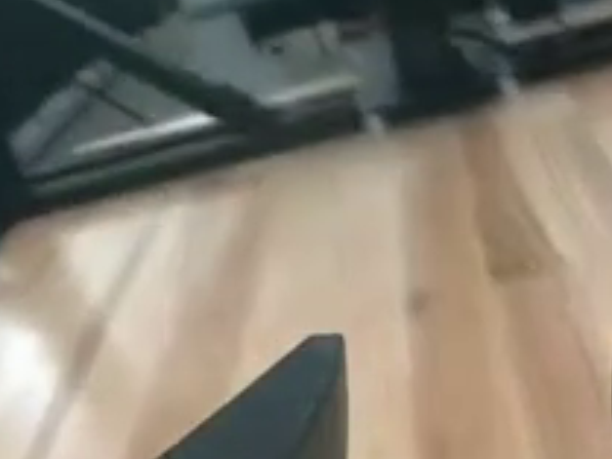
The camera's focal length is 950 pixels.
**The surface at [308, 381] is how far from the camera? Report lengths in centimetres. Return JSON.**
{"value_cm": 9.1}

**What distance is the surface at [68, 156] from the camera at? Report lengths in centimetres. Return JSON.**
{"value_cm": 86.5}

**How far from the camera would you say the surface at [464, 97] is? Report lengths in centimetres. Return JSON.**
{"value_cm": 72.6}

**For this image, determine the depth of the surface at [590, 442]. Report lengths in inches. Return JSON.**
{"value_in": 13.8}

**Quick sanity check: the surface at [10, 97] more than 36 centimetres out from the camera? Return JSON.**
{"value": true}

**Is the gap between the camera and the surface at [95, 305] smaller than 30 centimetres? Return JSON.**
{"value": false}

